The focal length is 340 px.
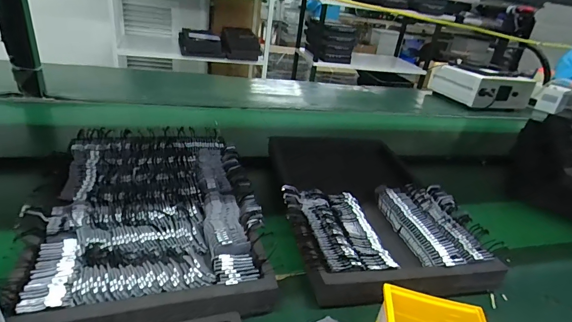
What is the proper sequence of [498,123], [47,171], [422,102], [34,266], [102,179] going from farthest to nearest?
[422,102] > [498,123] > [47,171] > [102,179] > [34,266]

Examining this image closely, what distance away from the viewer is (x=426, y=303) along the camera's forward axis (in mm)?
408

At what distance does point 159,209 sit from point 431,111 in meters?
1.03

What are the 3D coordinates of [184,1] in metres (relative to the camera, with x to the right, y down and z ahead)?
(-0.706, -1.110, 2.393)

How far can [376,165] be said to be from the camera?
0.76 meters

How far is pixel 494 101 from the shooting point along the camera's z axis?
107.3cm

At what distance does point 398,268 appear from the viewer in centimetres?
46.6

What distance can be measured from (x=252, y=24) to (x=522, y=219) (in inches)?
85.93

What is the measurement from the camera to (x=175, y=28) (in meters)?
2.49

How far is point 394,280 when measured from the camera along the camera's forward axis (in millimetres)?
456

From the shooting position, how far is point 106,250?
1.407ft

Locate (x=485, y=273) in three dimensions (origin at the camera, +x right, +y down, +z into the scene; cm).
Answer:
(28.7, 16.1, 48.9)

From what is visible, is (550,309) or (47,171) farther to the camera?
(47,171)

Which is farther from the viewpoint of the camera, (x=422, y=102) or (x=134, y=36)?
(x=134, y=36)

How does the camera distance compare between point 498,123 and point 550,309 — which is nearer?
point 550,309

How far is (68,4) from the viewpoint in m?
1.89

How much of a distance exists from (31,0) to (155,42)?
807 millimetres

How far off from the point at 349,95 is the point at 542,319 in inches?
39.97

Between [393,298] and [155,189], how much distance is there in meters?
0.39

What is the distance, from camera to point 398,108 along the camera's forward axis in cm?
132.0

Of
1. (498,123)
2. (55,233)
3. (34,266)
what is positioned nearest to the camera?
(34,266)

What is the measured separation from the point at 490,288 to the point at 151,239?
490 mm

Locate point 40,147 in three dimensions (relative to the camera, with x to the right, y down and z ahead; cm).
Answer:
(-67.8, -3.7, 95.3)
